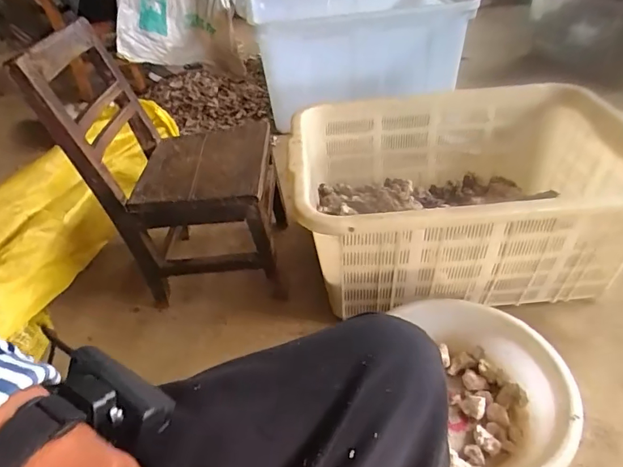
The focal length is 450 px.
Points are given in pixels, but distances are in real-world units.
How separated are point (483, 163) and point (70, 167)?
3.144 feet

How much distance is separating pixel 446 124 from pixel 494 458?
2.228ft

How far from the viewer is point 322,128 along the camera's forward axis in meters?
0.991

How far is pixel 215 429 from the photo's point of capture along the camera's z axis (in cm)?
29.6

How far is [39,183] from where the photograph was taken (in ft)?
3.235

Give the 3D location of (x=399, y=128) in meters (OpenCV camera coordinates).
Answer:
(0.201, -0.238, 1.025)

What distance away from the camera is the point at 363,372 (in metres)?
0.315

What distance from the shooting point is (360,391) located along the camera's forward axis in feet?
1.009

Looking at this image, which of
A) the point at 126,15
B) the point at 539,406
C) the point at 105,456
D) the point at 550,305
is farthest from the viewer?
the point at 126,15

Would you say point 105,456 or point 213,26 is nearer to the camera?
point 105,456

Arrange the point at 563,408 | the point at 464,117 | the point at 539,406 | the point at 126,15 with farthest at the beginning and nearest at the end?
the point at 126,15 > the point at 464,117 > the point at 539,406 > the point at 563,408

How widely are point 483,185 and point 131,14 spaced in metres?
1.323

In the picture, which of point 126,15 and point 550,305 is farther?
point 126,15

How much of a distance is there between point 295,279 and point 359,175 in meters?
0.291

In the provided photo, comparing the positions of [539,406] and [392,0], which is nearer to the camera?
[539,406]

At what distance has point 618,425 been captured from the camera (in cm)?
70.6

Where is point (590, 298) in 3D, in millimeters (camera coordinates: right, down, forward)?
(528, 124, 848)

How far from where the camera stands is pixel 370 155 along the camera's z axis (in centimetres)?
103.2

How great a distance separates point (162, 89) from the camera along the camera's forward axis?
5.405ft

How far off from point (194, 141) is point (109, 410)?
743 millimetres

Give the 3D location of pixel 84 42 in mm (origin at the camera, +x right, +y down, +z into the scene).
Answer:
(-403, -338, 806)

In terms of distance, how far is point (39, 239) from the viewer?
0.862 metres

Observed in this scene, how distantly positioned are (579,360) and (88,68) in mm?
1784
